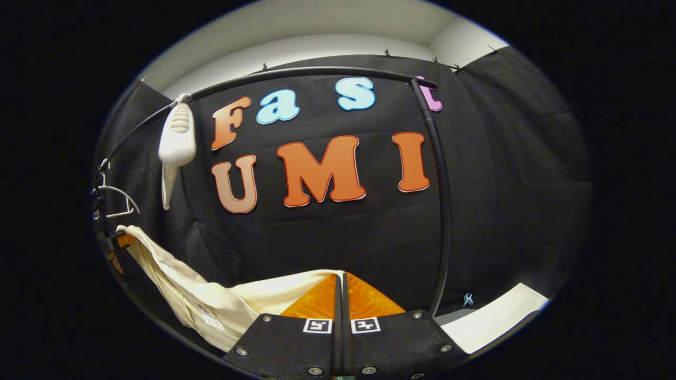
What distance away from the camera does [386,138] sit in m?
0.791

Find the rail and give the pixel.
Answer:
[317,70]

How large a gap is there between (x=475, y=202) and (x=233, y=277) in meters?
1.731

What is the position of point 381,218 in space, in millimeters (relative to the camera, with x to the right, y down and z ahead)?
(208, 134, 806)

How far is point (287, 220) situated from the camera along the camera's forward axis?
2.702 ft

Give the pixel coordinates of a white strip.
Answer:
(496, 316)

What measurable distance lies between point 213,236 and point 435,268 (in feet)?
4.772

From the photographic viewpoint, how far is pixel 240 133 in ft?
2.596

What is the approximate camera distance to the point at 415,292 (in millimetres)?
820

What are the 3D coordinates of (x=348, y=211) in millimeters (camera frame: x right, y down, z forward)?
(43, 93, 808)

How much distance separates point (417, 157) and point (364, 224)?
477 millimetres

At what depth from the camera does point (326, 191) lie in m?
0.804

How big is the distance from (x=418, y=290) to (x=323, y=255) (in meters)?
0.670

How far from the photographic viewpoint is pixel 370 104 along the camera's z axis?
0.787m

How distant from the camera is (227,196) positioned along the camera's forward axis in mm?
822

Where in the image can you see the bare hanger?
(177, 138)

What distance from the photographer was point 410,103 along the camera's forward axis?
780 mm
